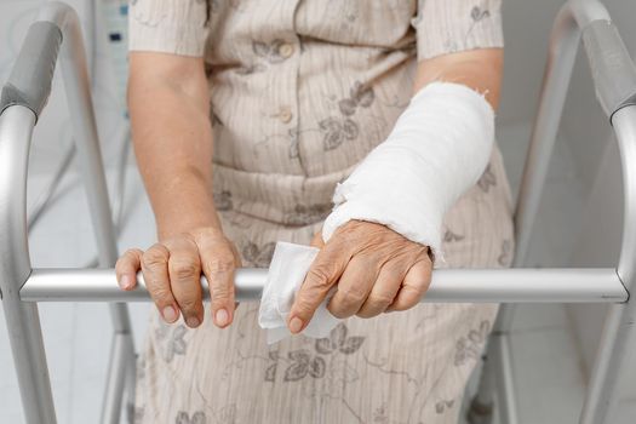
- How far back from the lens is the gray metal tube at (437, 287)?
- About 0.944 m.
